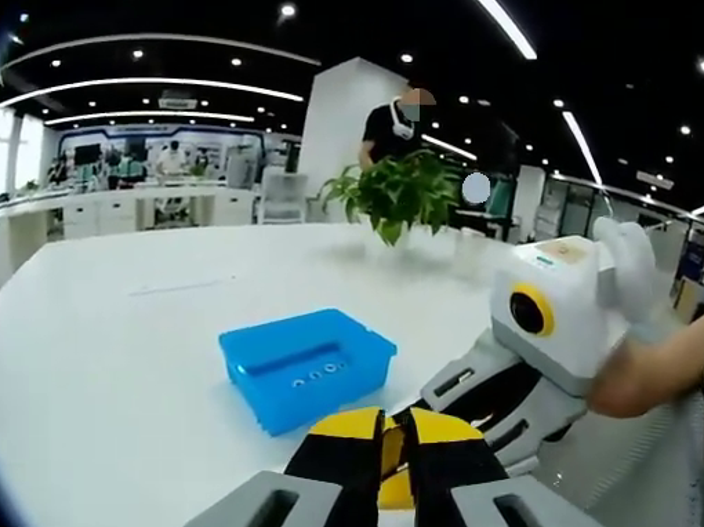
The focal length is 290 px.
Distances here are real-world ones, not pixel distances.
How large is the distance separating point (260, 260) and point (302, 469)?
0.70m

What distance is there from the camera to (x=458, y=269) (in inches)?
29.85

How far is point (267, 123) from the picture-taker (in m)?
5.12

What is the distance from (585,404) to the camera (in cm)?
9.6

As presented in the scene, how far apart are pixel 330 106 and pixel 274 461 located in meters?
3.70

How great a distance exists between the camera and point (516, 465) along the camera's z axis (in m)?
0.10

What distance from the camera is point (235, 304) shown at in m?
0.48

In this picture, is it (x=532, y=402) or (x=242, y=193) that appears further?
(x=242, y=193)

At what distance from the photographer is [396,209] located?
754 mm

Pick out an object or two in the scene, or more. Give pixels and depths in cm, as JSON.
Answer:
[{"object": "green plant", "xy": [396, 191], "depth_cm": 72.3}]

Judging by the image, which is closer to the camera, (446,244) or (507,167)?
(446,244)

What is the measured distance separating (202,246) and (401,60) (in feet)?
11.19

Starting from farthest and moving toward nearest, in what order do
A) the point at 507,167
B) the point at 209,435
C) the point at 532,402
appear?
the point at 507,167, the point at 209,435, the point at 532,402

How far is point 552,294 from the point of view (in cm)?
9.8

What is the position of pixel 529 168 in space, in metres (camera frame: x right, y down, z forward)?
(3.359, -1.878, 4.661)

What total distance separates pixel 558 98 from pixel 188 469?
4315 mm

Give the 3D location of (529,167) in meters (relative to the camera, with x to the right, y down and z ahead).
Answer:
(3.358, -1.906, 4.656)

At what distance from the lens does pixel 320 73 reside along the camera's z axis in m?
3.45
